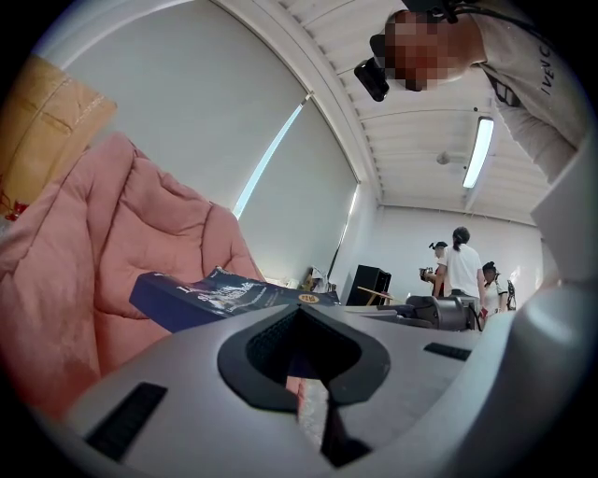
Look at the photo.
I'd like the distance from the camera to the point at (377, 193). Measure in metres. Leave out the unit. 2.68
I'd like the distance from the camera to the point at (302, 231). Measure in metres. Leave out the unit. 1.42
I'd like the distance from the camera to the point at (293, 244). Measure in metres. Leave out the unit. 1.35
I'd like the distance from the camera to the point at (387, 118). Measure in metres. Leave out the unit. 1.37
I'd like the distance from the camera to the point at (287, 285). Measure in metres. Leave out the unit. 1.23
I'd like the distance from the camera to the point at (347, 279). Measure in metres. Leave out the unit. 2.02
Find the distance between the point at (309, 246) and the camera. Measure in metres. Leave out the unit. 1.56
